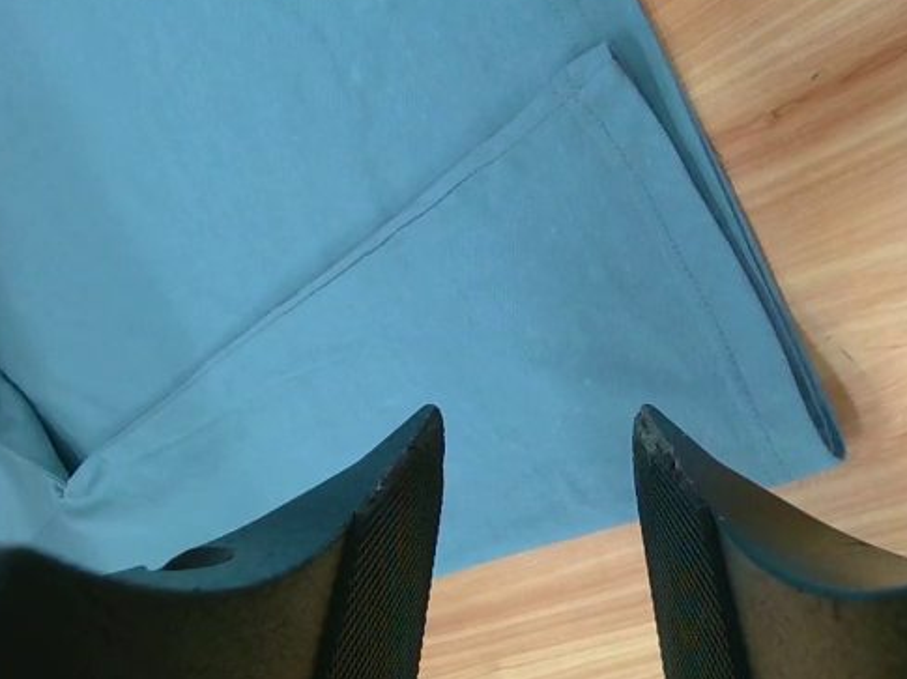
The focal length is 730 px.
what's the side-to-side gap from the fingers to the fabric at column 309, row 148 9.4 cm left
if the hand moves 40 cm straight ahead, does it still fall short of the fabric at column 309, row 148 nope
